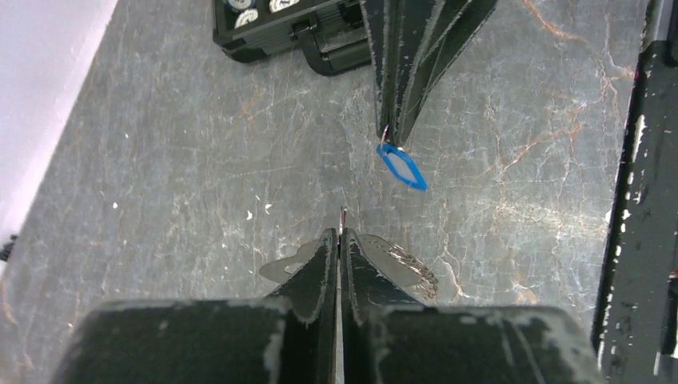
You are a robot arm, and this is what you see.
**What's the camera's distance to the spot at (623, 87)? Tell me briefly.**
32.4cm or so.

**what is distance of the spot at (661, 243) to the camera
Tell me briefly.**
The spot at (661, 243) sits about 29.0cm away.

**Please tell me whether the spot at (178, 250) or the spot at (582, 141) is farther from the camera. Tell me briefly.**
The spot at (178, 250), I'd say.

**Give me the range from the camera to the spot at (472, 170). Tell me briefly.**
Roughly 34.4cm.

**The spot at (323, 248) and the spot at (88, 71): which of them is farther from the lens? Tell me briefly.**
My answer is the spot at (88, 71).

